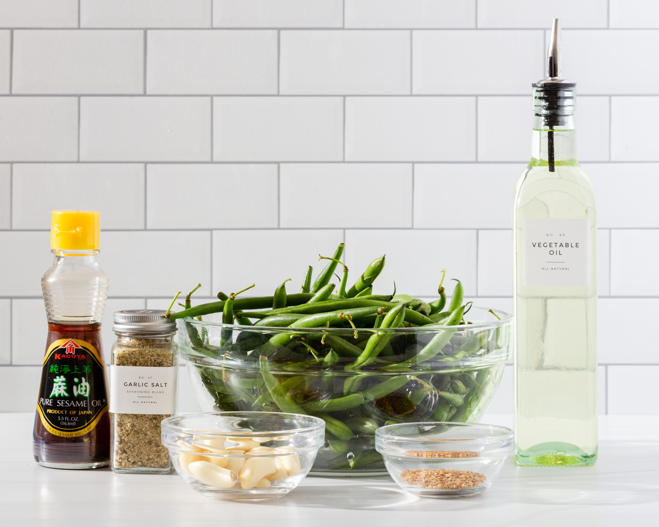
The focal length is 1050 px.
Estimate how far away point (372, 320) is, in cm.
74.5
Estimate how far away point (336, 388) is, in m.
0.713
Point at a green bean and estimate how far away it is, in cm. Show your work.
Position in the image: (345, 304)
Endpoints: (247, 314), (431, 320)
Size in the image = √((431 − 247)² + (320 − 314)²) = 184 px
Real size ≈ 13.3 cm
Depth = focal length × real size / size in the image = 1050 × 13.3 / 184 = 75.9 cm
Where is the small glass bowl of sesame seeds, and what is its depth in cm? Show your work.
Position in the image: (444, 457)
Endpoints: (376, 448), (507, 457)
Size in the image = √((507 − 376)² + (457 − 448)²) = 131 px
Real size ≈ 8.6 cm
Depth = focal length × real size / size in the image = 1050 × 8.6 / 131 = 68.9 cm
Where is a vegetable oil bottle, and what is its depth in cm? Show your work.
Position in the image: (557, 286)
Endpoints: (553, 22), (557, 464)
Size in the image = √((557 − 553)² + (464 − 22)²) = 442 px
Real size ≈ 31.0 cm
Depth = focal length × real size / size in the image = 1050 × 31.0 / 442 = 73.6 cm
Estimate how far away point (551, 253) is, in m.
0.729
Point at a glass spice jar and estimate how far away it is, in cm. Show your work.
Position in the image: (142, 389)
Endpoints: (137, 472), (146, 309)
Size in the image = √((146 − 137)² + (472 − 309)²) = 163 px
Real size ≈ 11.4 cm
Depth = focal length × real size / size in the image = 1050 × 11.4 / 163 = 73.4 cm
